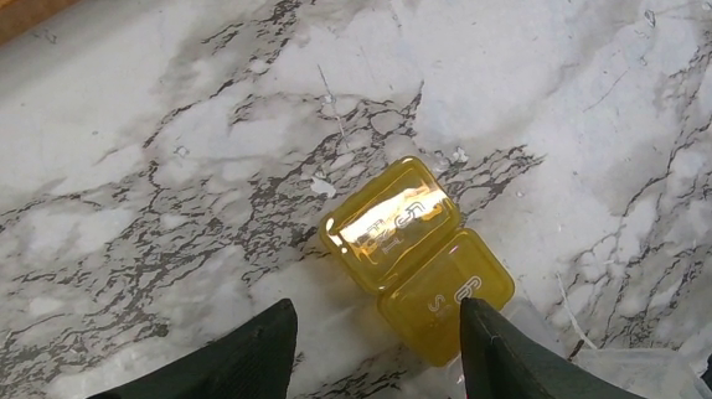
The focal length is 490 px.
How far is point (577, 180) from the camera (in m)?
0.20
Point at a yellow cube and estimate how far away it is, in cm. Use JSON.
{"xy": [423, 307], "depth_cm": 14.8}
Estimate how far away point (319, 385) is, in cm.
15.9
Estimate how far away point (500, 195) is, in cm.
19.1
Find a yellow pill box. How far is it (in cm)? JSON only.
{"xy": [398, 237], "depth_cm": 14.8}
